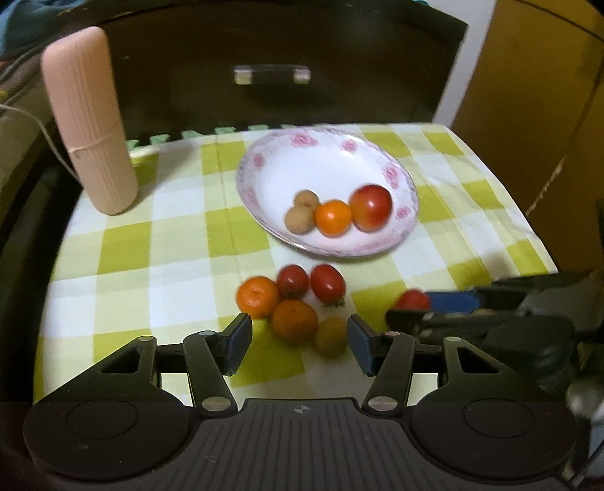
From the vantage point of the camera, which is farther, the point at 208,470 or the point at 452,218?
the point at 452,218

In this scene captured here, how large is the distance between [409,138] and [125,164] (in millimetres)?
378

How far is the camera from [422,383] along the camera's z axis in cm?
19.5

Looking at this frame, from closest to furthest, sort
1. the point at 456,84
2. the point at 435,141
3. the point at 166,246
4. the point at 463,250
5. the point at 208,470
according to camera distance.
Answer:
the point at 208,470, the point at 166,246, the point at 463,250, the point at 435,141, the point at 456,84

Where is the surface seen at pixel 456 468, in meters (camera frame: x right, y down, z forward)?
(0.030, 0.040, 0.036)

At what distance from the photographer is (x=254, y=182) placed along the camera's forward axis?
26.8 cm

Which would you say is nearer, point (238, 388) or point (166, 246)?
point (238, 388)

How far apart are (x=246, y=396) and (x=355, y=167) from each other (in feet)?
0.867

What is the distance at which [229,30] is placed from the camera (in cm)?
23.9

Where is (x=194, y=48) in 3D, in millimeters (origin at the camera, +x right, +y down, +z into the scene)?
(-124, -241, 246)

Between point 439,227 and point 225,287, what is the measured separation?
0.774ft

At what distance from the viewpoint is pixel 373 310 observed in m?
0.230

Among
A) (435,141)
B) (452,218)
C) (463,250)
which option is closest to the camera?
(463,250)

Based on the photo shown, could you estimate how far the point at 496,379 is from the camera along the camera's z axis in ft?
0.200

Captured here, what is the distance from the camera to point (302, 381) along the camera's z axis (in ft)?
0.625

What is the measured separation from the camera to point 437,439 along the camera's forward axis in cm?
4.5

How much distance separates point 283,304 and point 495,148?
0.875m

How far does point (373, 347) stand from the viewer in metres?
0.103

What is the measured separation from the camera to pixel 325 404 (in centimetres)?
6.1

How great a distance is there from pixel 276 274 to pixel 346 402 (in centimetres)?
18.1

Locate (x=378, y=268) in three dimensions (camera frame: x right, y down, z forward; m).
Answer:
(0.071, 0.012, 0.254)

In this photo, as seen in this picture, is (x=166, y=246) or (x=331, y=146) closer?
(x=166, y=246)

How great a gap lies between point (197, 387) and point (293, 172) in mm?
266
